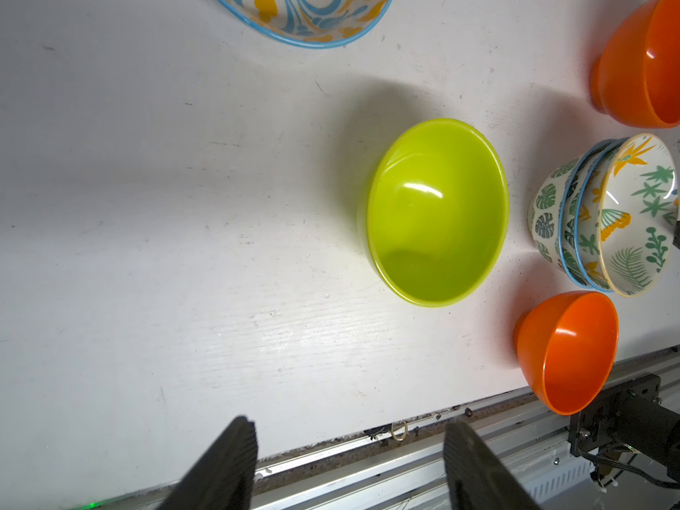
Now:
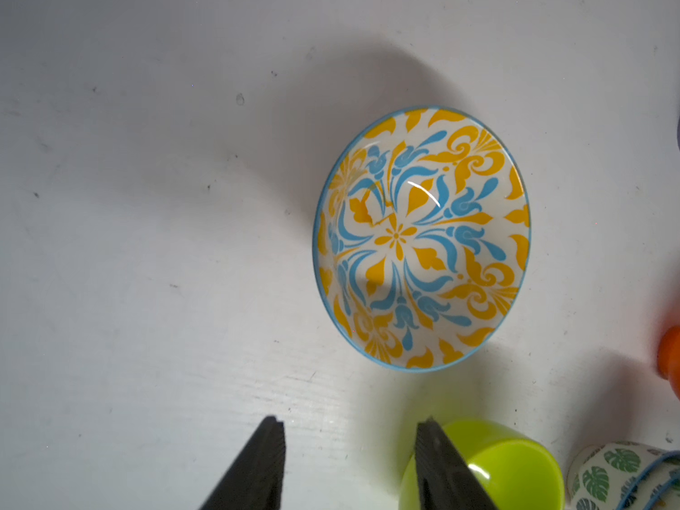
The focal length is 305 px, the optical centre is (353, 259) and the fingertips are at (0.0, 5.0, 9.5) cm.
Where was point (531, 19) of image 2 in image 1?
out of view
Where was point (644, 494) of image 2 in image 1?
[582, 176]
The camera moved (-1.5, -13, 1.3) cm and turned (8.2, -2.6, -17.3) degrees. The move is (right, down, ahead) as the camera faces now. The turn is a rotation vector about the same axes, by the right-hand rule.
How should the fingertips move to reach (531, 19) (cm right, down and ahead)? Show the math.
In image 1: out of view, so can't triangulate
Depth ≈ 21.1 cm
Right of the camera ≈ 12.4 cm
Down from the camera ≈ -15.7 cm
Offset = (right, down, depth) − fingertips = (12.4, -15.7, 21.1) − (0.0, 5.0, 9.5) = (12.4, -20.7, 11.6) cm
Is that point where the fingertips would close? no
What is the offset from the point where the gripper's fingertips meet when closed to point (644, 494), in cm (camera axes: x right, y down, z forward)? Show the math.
In image 1: (582, 176)
Lens distortion: small, but non-square pixels can throw off triangulation
Depth ≈ 22.0 cm
Right of the camera ≈ 21.2 cm
Down from the camera ≈ 15.9 cm
Offset = (right, down, depth) − fingertips = (21.2, 15.9, 22.0) − (0.0, 5.0, 9.5) = (21.2, 10.9, 12.5) cm
Is that point where the fingertips would close? no
